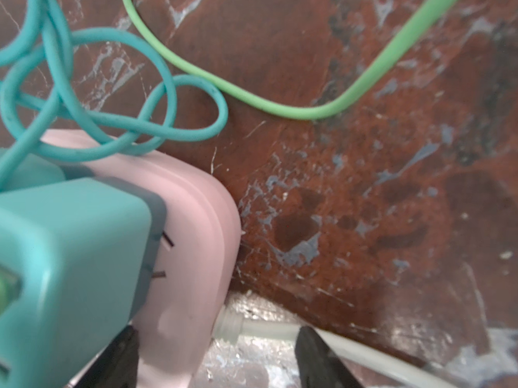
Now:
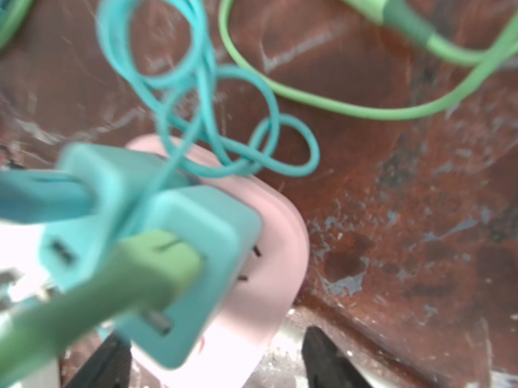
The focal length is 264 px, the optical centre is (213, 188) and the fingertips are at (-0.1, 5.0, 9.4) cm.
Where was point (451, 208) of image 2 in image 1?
[405, 136]
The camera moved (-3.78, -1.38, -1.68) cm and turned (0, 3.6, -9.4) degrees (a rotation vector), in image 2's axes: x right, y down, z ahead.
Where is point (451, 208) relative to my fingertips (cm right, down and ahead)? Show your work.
Same point in image 1: (405, 136)
Lens distortion: small
With the camera's turn undone = (405, 136) rotated by (0, -3.6, 9.4) degrees = (386, 168)
Shift in x = 386 - 451 = -65 px
Pixels from centre = 386 - 213 = 173 px
Depth = (focal length * move right - pixels from centre * move ahead) / shift = (264 * (-3.78) - 173 * (-1.68)) / (-65) = (-997.92 - (-290.64)) / (-65) = -707.28 / (-65) = 10.9 cm
Right of the camera = (x - centre x) * depth / focal length = (451 - 213) * 10.9 / 264 = 9.8 cm
Down from the camera = (y - centre y) * depth / focal length = (208 - 188) * 10.9 / 264 = 0.8 cm
Offset = (right, down, depth) - fingertips = (9.8, 0.8, 10.9) - (-0.1, 5.0, 9.4) = (9.9, -4.2, 1.5) cm
Would the fingertips close on that exact spot? no
